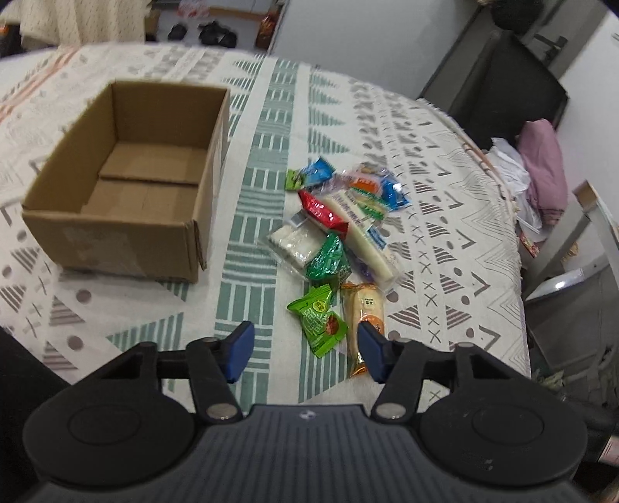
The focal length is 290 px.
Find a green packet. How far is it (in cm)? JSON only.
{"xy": [325, 329], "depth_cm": 25.6}
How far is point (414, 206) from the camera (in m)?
0.423
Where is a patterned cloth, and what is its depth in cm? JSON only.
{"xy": [454, 242], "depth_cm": 40.4}
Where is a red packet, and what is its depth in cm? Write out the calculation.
Position in the image: (321, 212)
Endpoints: (299, 196), (346, 233)
Size in the image = √((346 - 299)² + (233 - 196)²) = 60 px
Physical size ≈ 6.0 cm
Depth = focal length × physical size / size in the image = 290 × 6.0 / 60 = 29.0 cm
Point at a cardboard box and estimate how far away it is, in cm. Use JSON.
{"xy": [123, 198], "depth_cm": 26.5}
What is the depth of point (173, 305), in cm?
23.8
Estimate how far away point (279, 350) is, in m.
0.254
